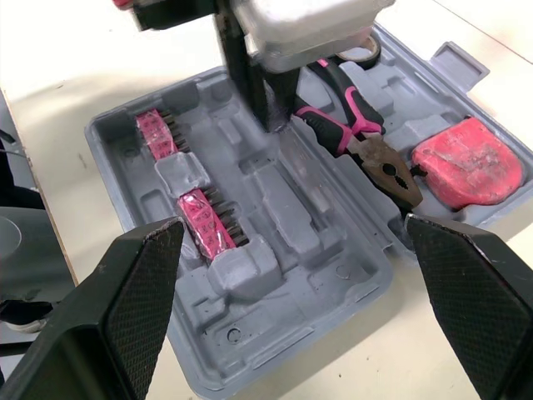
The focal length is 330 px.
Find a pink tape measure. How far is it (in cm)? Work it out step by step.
Pixel: (466, 163)
Edge pixels: (444, 130), (495, 204)
Span in pixels = √((495 − 444)² + (204 − 130)²) = 90 px
Physical span ≈ 5.8 cm
Depth = focal length × physical span ÷ span in pixels = 330 × 5.8 ÷ 90 = 21.3 cm
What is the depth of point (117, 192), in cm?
20.3
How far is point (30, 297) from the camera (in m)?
0.318
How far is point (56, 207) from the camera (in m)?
0.217
